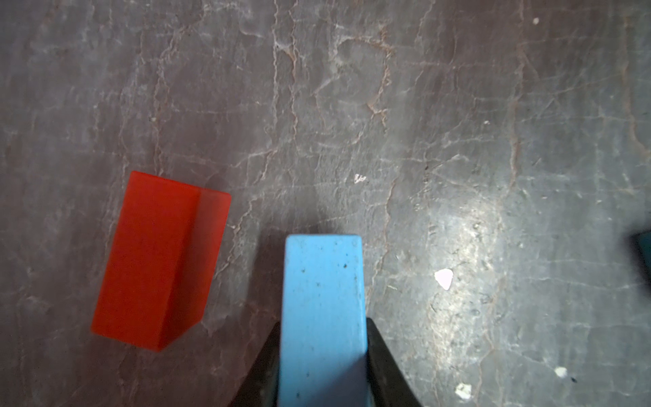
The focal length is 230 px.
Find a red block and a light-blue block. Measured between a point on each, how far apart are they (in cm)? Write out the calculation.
Red block: pixel (154, 290), depth ~ 8.5 cm
Light-blue block: pixel (324, 345), depth ~ 7.4 cm
Gap in the image plane ~ 6.4 cm
Depth gap = 8.5 - 7.4 = 1.1 cm
Total distance = sqrt(gap in the image plane**2 + depth gap**2) = sqrt(6.4**2 + 1.1**2) = 6.5 cm
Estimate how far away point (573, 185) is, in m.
0.107
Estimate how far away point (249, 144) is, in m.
0.116
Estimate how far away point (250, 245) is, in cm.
11.3
